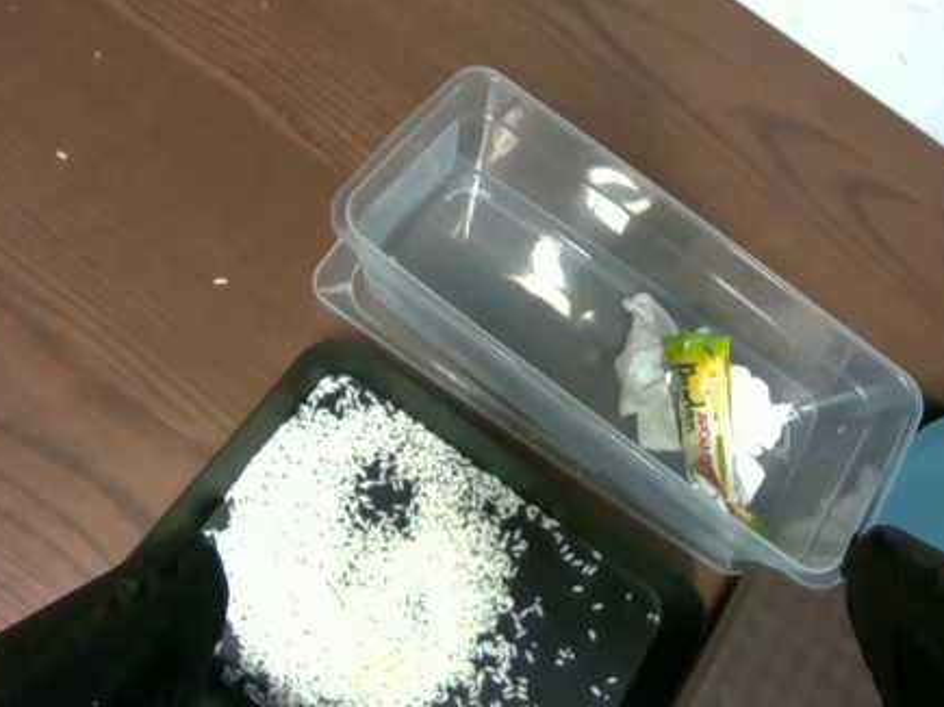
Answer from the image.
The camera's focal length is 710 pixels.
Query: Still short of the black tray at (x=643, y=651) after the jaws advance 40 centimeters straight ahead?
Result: no
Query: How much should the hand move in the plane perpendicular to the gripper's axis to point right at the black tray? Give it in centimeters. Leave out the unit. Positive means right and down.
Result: [6.6, 28.2]
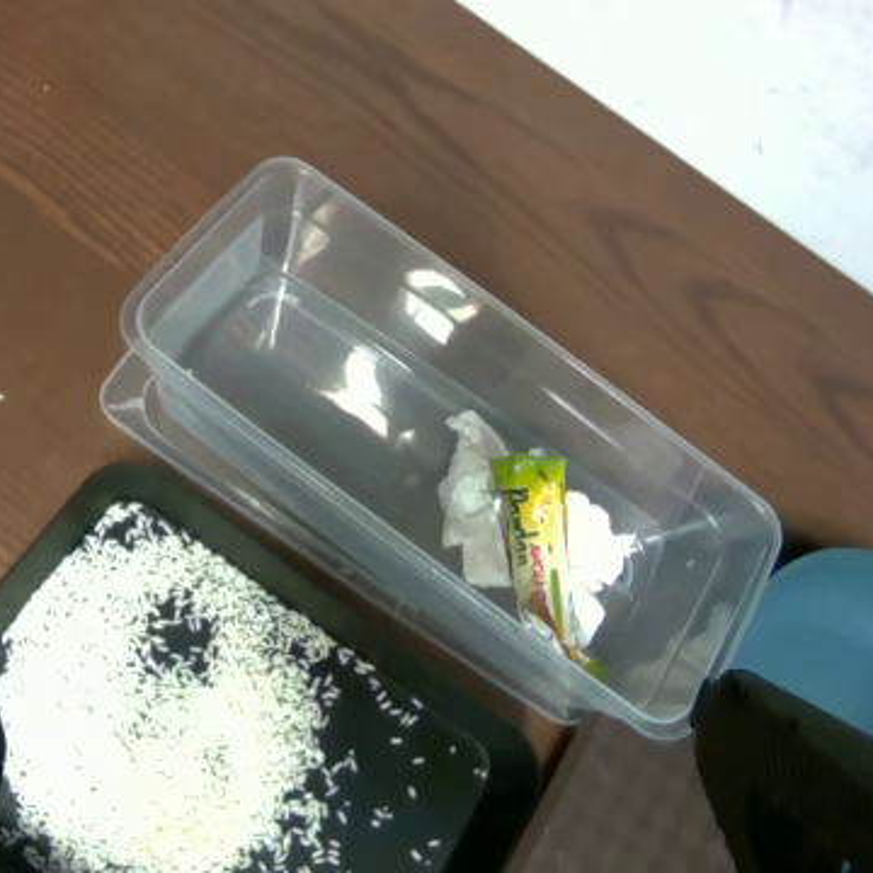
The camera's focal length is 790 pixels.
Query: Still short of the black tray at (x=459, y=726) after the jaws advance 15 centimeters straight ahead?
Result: yes
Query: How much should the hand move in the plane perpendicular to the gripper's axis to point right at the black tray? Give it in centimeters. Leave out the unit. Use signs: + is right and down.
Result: [6.3, 25.2]
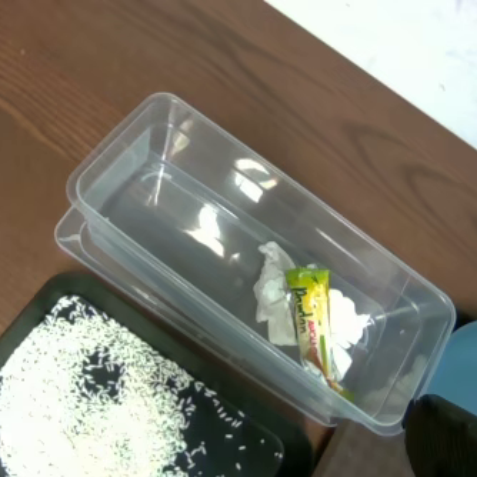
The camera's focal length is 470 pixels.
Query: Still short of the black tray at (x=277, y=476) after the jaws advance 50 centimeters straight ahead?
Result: no
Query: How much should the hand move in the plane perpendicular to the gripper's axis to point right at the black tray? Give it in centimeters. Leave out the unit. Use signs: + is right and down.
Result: [7.2, 28.2]
